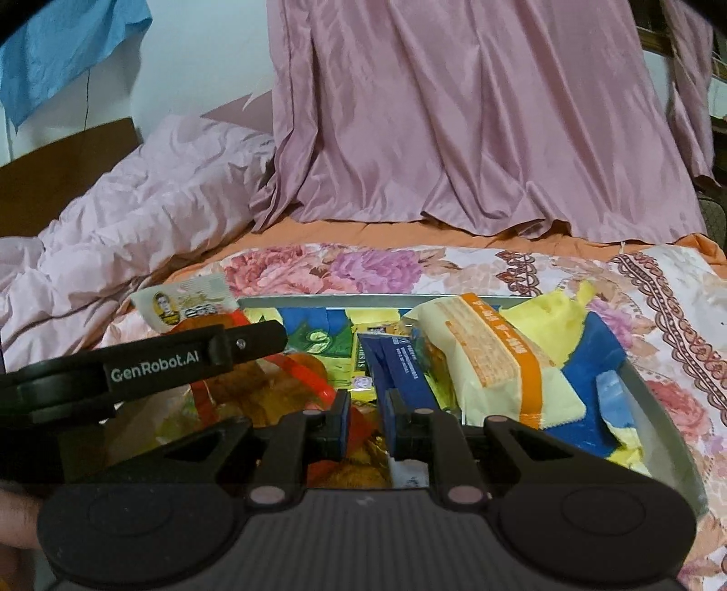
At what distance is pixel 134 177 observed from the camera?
0.779 m

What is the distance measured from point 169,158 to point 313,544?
3.879 ft

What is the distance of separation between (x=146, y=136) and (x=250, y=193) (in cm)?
106.3

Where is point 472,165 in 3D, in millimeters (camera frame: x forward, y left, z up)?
(607, -211, 302)

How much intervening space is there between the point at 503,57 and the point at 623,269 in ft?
1.871

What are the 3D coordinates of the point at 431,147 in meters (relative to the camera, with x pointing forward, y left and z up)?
(0.704, -0.149, 0.391)

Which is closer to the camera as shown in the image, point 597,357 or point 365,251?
point 597,357

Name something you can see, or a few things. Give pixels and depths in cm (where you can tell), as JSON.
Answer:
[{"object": "long clear orange-and-red packet", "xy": [291, 378]}, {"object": "dark blue packet", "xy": [395, 364]}, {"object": "cream-and-orange packet", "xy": [491, 364], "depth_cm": 17.5}, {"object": "floral quilt", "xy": [591, 273], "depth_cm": 34.7}, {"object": "metal tray", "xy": [659, 409]}]

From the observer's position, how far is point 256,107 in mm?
1047

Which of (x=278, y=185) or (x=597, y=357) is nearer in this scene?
(x=597, y=357)

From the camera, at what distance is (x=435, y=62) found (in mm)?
564

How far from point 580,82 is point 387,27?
0.484 meters

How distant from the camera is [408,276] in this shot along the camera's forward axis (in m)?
0.402

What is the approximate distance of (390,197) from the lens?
745mm

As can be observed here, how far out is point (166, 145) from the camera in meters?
0.897

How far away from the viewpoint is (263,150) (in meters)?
0.846

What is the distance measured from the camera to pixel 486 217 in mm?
609

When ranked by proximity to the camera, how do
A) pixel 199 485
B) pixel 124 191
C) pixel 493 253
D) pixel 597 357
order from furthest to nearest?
1. pixel 124 191
2. pixel 493 253
3. pixel 597 357
4. pixel 199 485
